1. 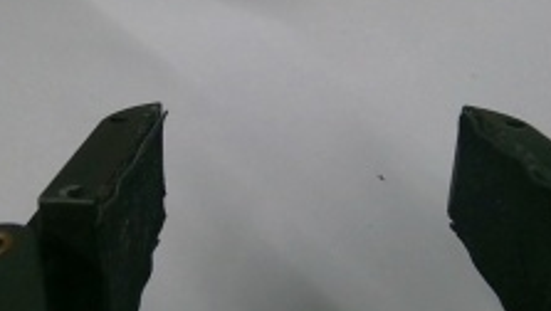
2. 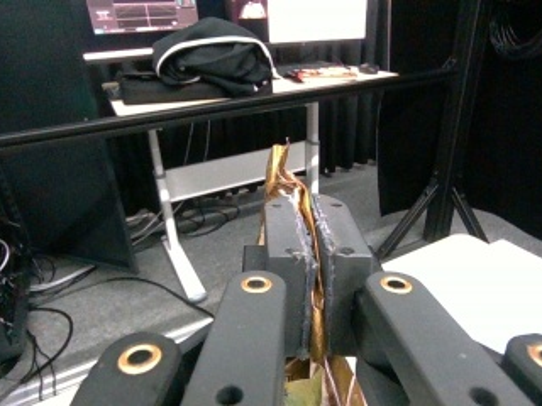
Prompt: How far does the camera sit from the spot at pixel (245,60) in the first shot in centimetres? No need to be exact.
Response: approximately 19 centimetres

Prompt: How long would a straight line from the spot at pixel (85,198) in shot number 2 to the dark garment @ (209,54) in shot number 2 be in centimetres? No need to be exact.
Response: approximately 68 centimetres

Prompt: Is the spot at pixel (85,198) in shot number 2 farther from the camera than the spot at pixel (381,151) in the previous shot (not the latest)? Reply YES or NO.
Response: YES

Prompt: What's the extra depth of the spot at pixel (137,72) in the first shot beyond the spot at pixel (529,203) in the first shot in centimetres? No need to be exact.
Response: approximately 10 centimetres

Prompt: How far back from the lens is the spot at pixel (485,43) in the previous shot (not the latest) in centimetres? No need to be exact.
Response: approximately 20 centimetres

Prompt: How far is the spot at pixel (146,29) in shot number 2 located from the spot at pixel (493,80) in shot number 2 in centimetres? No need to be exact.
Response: approximately 125 centimetres

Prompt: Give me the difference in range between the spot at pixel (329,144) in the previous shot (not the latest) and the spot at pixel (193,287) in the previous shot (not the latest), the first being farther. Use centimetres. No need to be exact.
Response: approximately 3 centimetres

